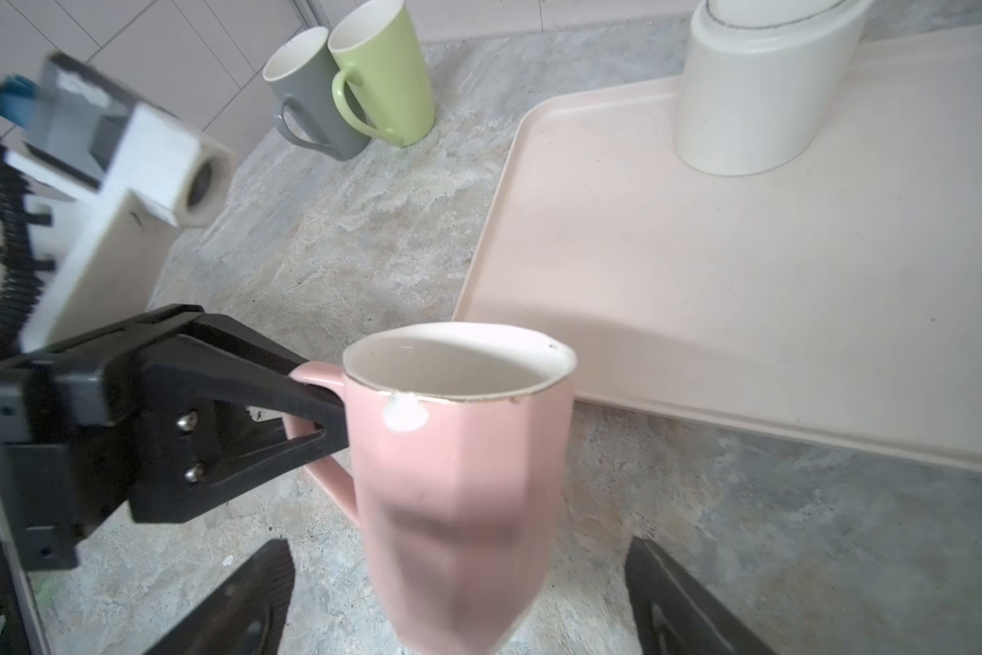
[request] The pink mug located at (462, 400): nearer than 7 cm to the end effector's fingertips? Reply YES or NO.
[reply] YES
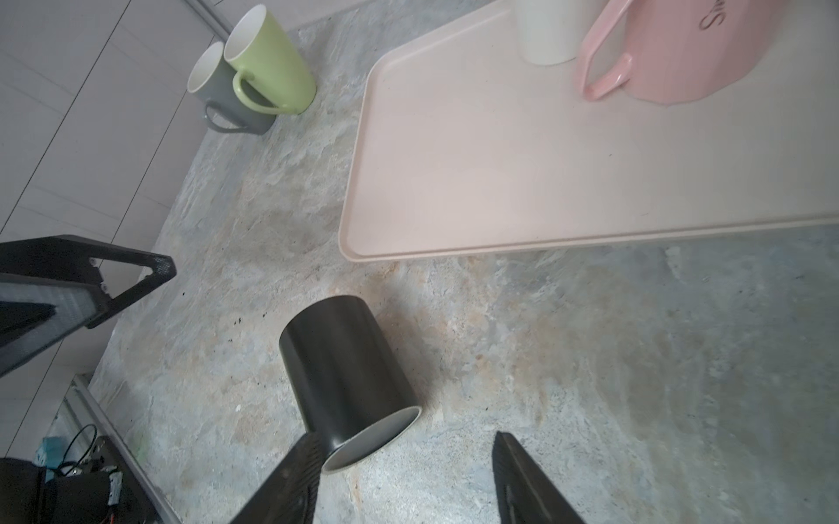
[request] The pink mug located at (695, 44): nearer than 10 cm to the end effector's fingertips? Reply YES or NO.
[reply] NO
